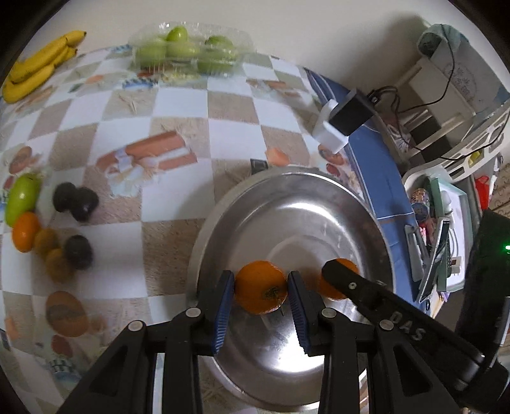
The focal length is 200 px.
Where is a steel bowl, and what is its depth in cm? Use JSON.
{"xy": [293, 217], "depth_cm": 19.9}
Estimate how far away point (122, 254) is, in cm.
12.9
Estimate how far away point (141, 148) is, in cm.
15.8
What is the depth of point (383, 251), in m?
0.207
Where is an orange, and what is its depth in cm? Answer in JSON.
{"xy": [261, 283], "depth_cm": 12.0}
